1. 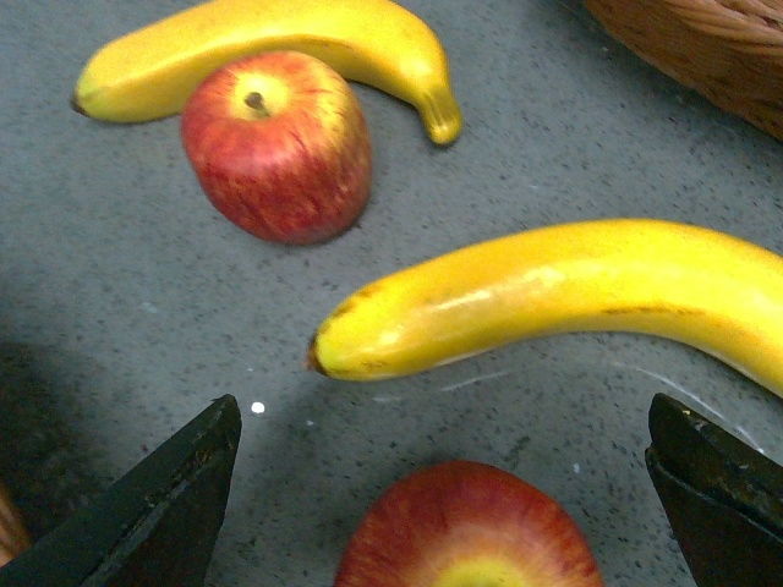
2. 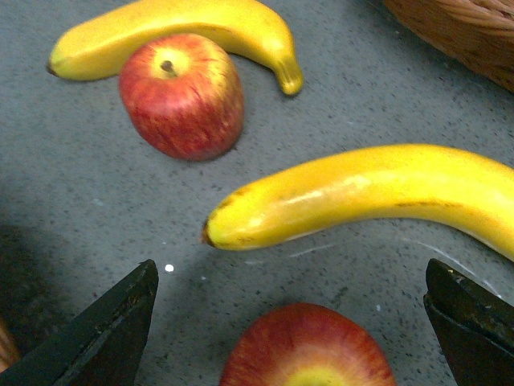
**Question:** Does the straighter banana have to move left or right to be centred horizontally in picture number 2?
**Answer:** left

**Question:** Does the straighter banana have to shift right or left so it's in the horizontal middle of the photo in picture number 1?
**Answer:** left

